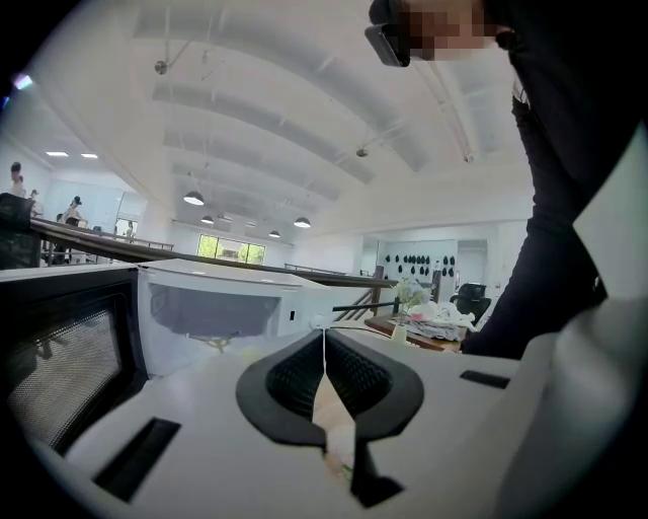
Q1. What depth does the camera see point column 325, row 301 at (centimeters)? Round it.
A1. That's 36 centimeters.

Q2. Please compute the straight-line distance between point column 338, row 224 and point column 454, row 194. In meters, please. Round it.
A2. The distance is about 3.19 meters.

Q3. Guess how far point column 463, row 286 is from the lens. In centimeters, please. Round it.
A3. Somewhere near 132 centimeters.

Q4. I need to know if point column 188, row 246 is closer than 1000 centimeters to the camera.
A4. yes

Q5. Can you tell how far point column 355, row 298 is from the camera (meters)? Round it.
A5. Looks like 3.42 meters.

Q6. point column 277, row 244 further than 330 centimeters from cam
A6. yes

